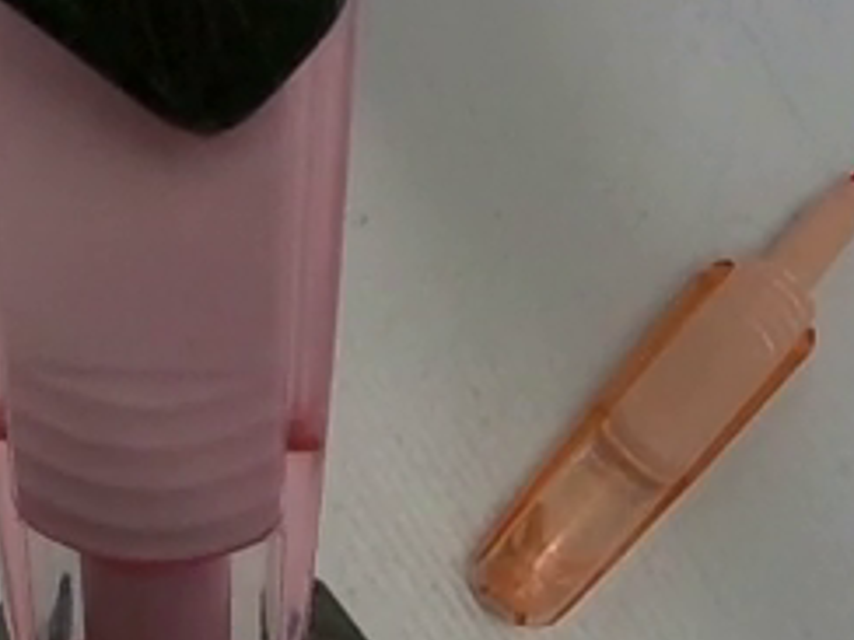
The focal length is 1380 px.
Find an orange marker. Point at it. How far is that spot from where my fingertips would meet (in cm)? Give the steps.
Where the fingertips would meet: at (177, 604), depth ≈ 14.9 cm
Orange marker: at (736, 333), depth ≈ 27.0 cm
Ahead = object depth - fingertip depth = 27.0 - 14.9 = 12.1 cm
Right of the fingertips ≈ 10.5 cm
Down from the fingertips ≈ -4.0 cm
Straight-line distance = √(ahead² + right² + down²) = √(12.1² + 10.5² + (-4.0)²) = 16.5 cm
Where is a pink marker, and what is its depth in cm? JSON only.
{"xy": [145, 264], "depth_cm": 8.9}
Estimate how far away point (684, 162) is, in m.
0.286
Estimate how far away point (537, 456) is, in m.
0.280
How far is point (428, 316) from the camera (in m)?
0.284
